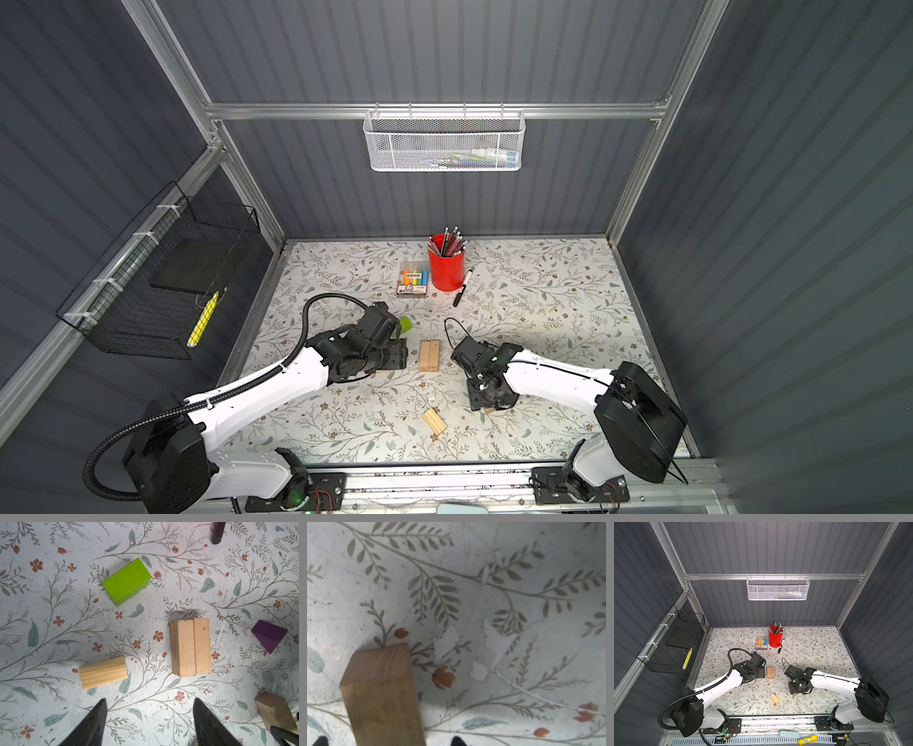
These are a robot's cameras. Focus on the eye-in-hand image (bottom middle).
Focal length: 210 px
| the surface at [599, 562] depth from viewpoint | 117 mm |
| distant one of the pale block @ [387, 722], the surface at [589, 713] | The surface at [589, 713] |
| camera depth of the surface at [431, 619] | 105 mm |
